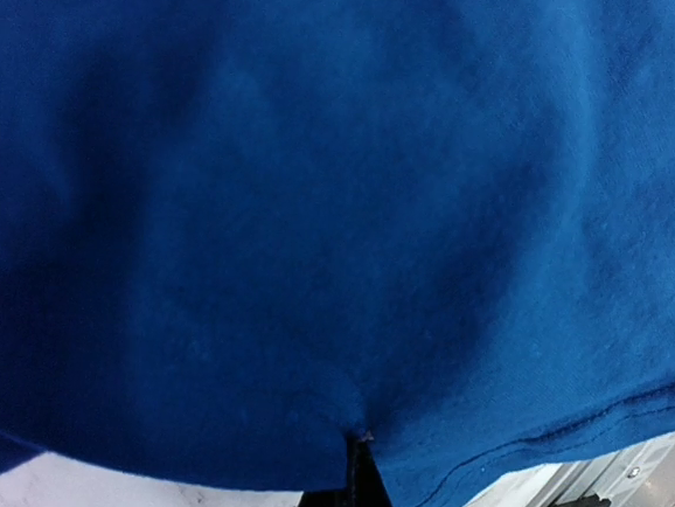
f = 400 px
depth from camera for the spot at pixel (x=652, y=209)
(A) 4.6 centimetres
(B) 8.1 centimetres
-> (B)
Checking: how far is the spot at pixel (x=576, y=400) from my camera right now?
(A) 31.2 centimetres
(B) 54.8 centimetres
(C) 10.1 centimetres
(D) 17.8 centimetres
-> (C)
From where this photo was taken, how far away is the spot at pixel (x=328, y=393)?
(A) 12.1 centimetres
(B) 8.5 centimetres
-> (B)
